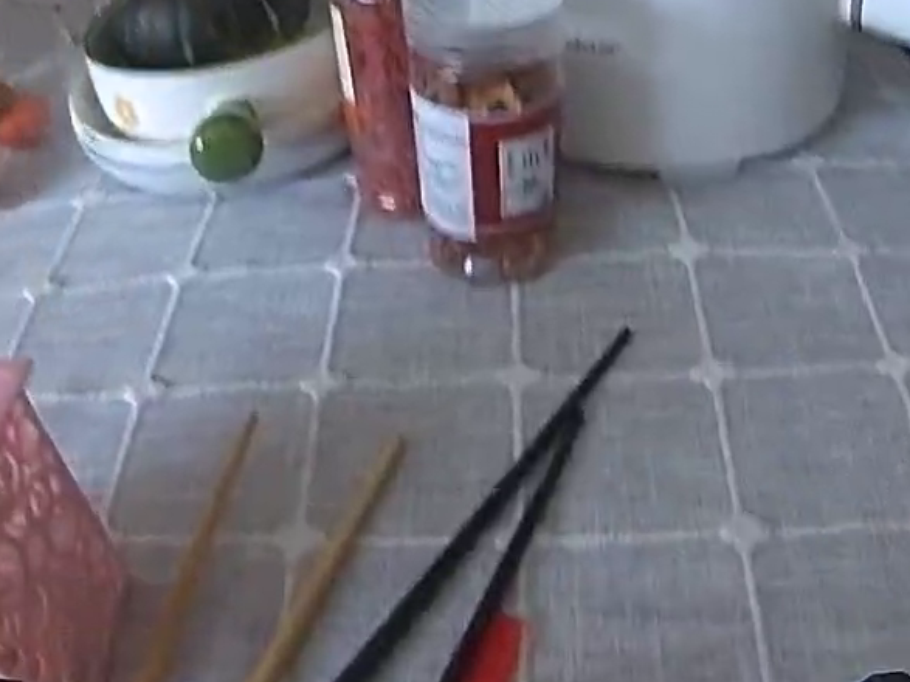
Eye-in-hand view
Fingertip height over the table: 5 in.
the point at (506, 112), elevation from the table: 3 in.
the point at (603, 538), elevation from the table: 0 in.
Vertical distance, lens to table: 10 in.
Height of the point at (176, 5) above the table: 4 in.
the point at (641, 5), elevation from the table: 4 in.
